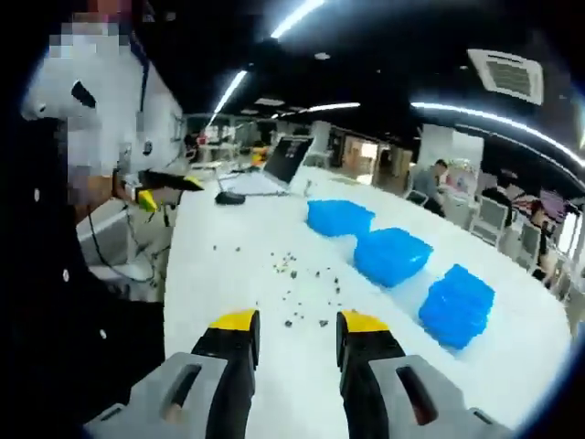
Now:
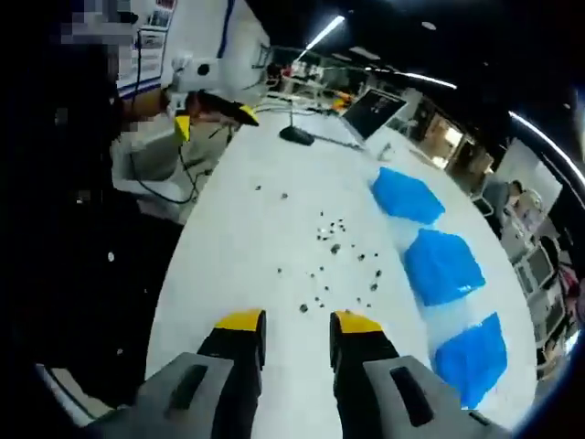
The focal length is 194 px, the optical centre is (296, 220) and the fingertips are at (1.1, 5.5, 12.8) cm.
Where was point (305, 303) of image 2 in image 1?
[287, 319]
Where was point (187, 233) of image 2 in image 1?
[169, 296]
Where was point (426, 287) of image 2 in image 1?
[380, 274]
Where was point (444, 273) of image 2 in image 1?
[392, 258]
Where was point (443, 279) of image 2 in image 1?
[393, 262]
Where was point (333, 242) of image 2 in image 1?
[290, 271]
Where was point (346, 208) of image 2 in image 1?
[291, 243]
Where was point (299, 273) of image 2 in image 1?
[272, 300]
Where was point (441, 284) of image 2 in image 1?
[393, 267]
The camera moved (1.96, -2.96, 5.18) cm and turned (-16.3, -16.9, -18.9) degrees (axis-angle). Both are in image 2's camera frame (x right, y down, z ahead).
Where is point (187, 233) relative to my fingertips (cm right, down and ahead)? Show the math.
In image 1: (169, 296)
Lens distortion: too large to triangulate
Depth ≈ 21.6 cm
Right of the camera ≈ -13.7 cm
Down from the camera ≈ 1.6 cm
Offset = (right, down, depth) - fingertips = (-13.7, 1.6, 21.6) - (1.1, 5.5, 12.8) = (-14.8, -3.9, 8.8) cm
If I closed now, would that point be between the fingertips? no
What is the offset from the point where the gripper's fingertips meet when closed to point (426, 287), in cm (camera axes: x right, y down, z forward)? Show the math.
In image 1: (380, 274)
Lens distortion: too large to triangulate
Depth ≈ 22.9 cm
Right of the camera ≈ 19.3 cm
Down from the camera ≈ 10.0 cm
Offset = (right, down, depth) - fingertips = (19.3, 10.0, 22.9) - (1.1, 5.5, 12.8) = (18.2, 4.5, 10.1) cm
If I closed now, would that point be between the fingertips? no
